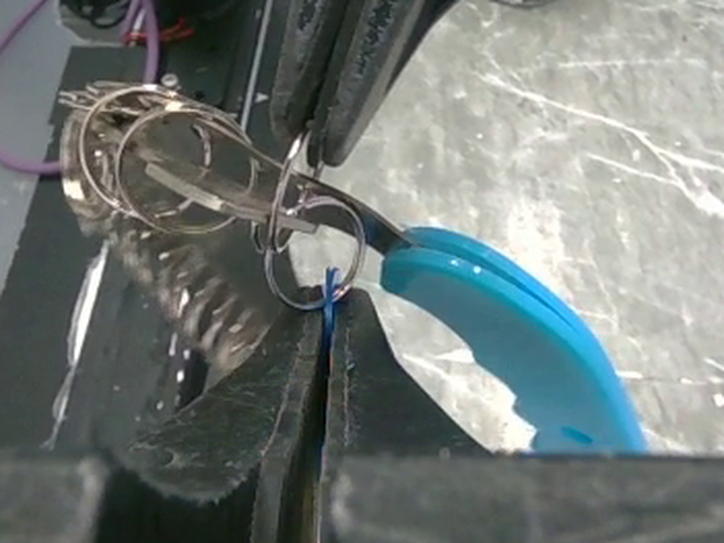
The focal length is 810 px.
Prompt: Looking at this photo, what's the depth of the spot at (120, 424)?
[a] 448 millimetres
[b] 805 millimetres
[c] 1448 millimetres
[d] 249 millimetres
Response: a

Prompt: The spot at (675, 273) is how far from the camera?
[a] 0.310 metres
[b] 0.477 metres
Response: b

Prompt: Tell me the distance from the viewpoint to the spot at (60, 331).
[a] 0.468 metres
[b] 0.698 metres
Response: a

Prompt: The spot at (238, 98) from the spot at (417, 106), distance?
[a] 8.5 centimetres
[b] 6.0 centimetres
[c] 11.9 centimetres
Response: c

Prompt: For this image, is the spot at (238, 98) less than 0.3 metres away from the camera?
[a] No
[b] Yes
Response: a

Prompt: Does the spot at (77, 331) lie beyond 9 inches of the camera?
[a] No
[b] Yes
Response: b

